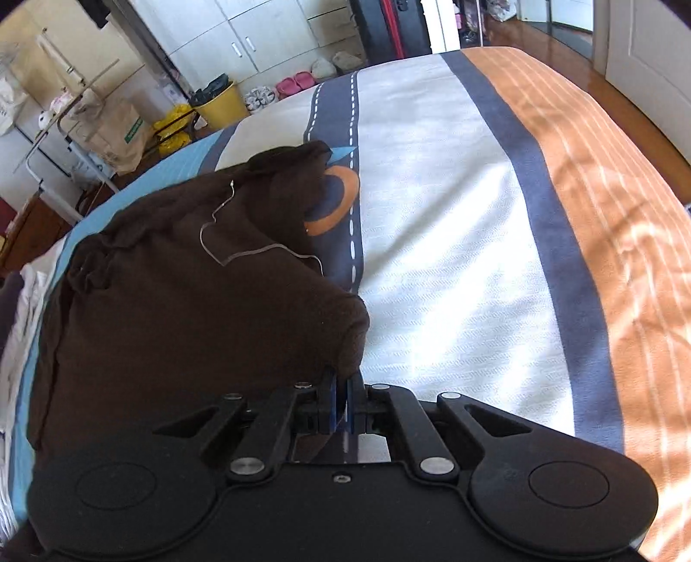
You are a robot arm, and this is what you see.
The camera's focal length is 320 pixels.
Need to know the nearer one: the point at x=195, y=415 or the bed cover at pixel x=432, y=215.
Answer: The point at x=195, y=415
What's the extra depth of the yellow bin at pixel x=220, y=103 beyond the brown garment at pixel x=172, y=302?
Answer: 0.894 m
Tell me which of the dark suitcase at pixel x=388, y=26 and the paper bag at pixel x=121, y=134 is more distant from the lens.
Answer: The paper bag
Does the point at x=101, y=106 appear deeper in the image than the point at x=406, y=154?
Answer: Yes
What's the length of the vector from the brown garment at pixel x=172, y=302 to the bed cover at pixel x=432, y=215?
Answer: 0.229 m
